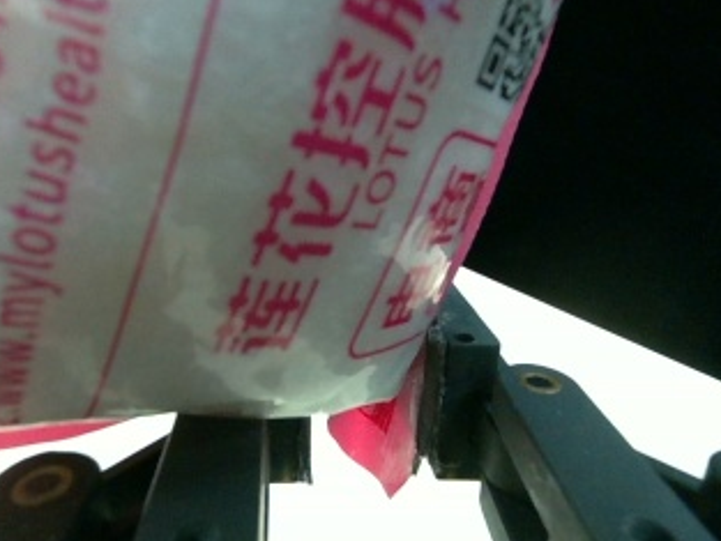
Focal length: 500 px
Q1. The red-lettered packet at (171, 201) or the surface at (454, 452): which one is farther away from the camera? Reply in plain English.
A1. Looking at the red-lettered packet at (171, 201) and the surface at (454, 452), the one further back is the surface at (454, 452).

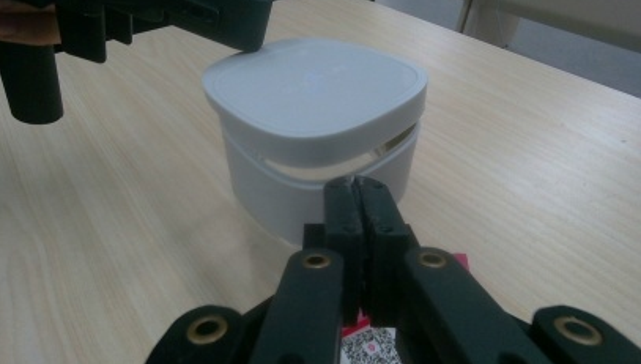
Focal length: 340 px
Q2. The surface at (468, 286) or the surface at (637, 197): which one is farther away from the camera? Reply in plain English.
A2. Looking at the surface at (468, 286) and the surface at (637, 197), the one further back is the surface at (637, 197).

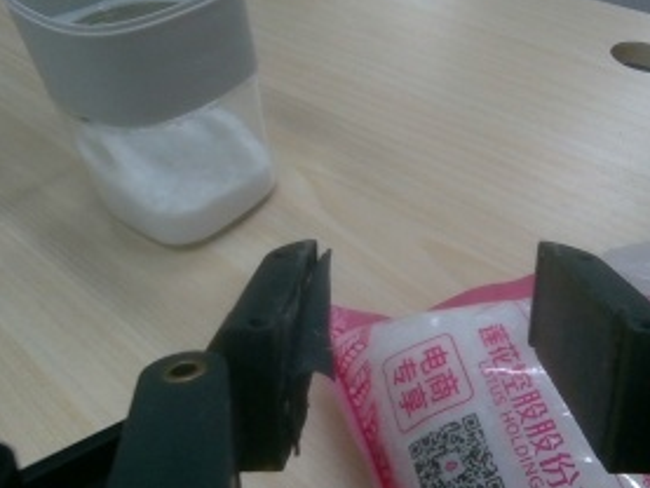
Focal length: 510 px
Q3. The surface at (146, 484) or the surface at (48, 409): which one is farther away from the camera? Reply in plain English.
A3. Looking at the surface at (146, 484) and the surface at (48, 409), the one further back is the surface at (48, 409).

